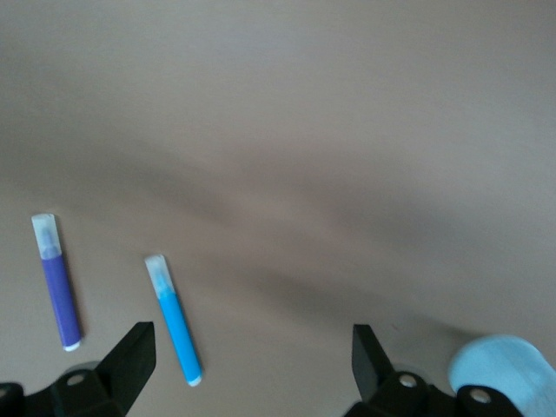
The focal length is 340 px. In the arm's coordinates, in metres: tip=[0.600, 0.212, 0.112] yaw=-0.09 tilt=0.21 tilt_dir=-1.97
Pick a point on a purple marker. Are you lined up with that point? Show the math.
Purple marker: pixel (43, 221)
Spot straight below the gripper: (274, 240)
Gap right in the picture ≈ -0.188 m
Gap up in the picture ≈ 0.016 m
Picture right, in the arm's axes = (cos(yaw), sin(yaw)) = (cos(-0.09), sin(-0.09)) = (0.996, -0.090)
Picture up, in the arm's axes = (-sin(yaw), cos(yaw)) = (0.090, 0.996)
Move = gap right · picture right + gap up · picture up = -0.188 · (0.996, -0.090) + 0.016 · (0.090, 0.996) = (-0.186, 0.033) m
Target = tip + move = (0.600, 0.212) + (-0.186, 0.033) = (0.414, 0.245) m
Distance to move = √((-0.186)² + 0.033²) = 0.189 m
Lined up (within 0.02 m)? 0.189 ≥ 0.02, so no
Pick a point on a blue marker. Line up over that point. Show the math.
Blue marker: pixel (157, 267)
Spot straight below the gripper: (274, 240)
Gap right in the picture ≈ -0.098 m
Gap up in the picture ≈ -0.025 m
Picture right, in the arm's axes = (cos(yaw), sin(yaw)) = (cos(-0.09), sin(-0.09)) = (0.996, -0.090)
Picture up, in the arm's axes = (-sin(yaw), cos(yaw)) = (0.090, 0.996)
Move = gap right · picture right + gap up · picture up = -0.098 · (0.996, -0.090) + (-0.025) · (0.090, 0.996) = (-0.100, -0.016) m
Target = tip + move = (0.600, 0.212) + (-0.100, -0.016) = (0.500, 0.196) m
Distance to move = √((-0.100)² + (-0.016)²) = 0.101 m
Already lined up (within 0.02 m)? 0.101 ≥ 0.02, so no
